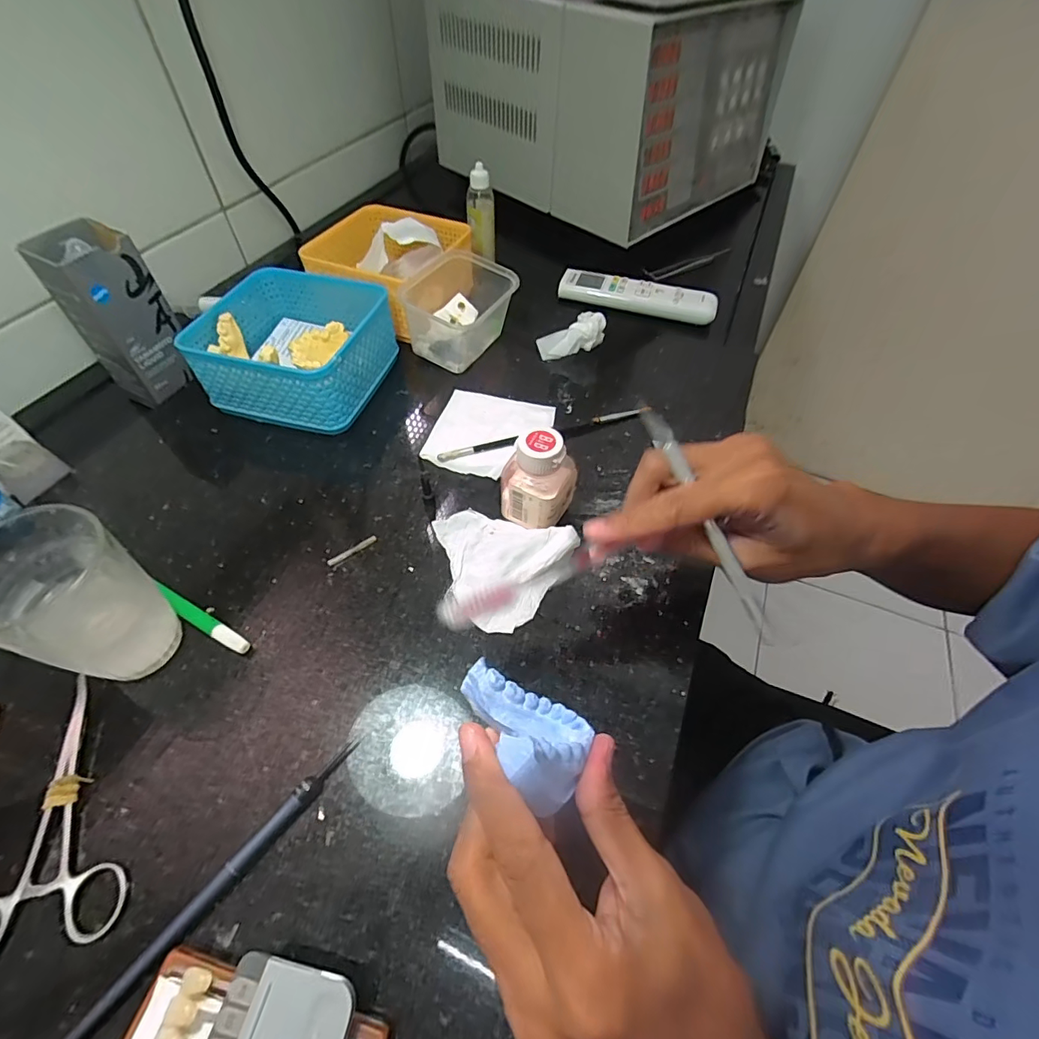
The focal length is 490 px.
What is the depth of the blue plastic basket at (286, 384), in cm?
42.5
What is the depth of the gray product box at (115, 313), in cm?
39.5
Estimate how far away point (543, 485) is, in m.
0.310
